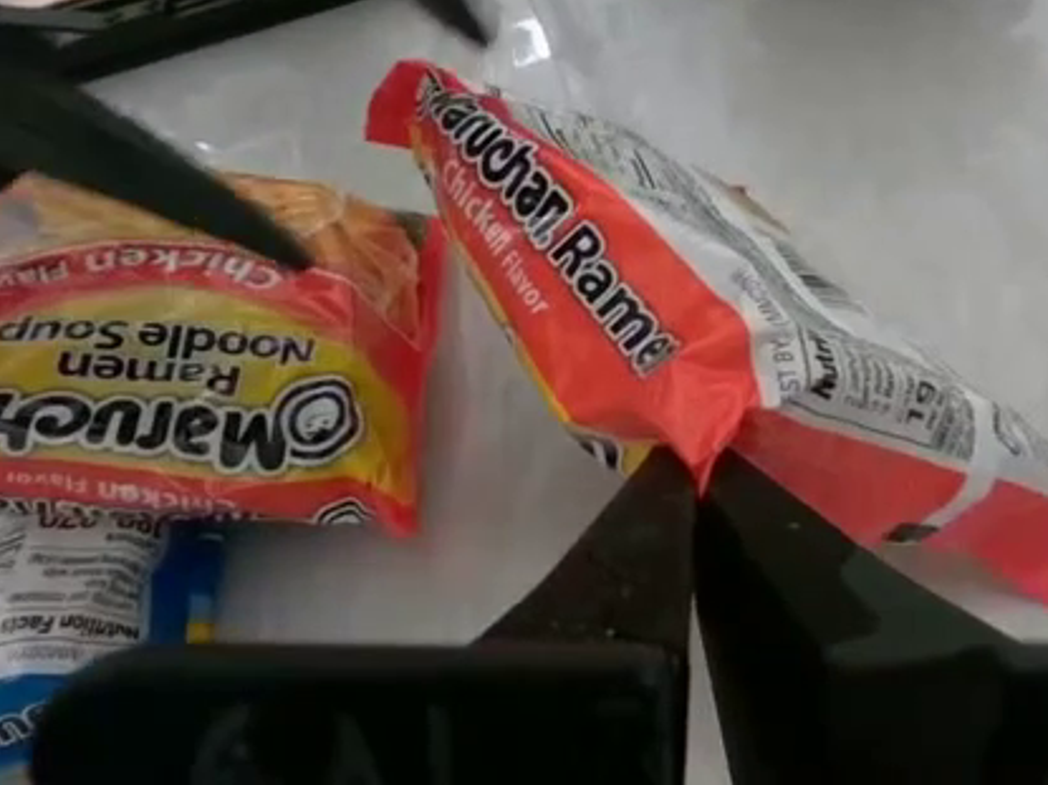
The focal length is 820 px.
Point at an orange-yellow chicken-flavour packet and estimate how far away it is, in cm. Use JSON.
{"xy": [132, 384], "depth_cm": 18.0}
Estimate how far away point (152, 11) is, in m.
0.41
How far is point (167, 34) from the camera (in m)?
0.41
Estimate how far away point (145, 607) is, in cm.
17.9
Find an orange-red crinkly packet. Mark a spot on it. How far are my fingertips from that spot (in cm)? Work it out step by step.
Where the fingertips would meet: pixel (680, 475), depth ~ 10.9 cm
Orange-red crinkly packet: pixel (675, 316), depth ~ 11.4 cm
Ahead = object depth - fingertip depth = 11.4 - 10.9 = 0.5 cm
Right of the fingertips ~ 0.0 cm
Down from the fingertips ~ -2.1 cm
Distance = sqrt(ahead**2 + right**2 + down**2) = sqrt(0.5**2 + 0.0**2 + (-2.1)**2) = 2.2 cm
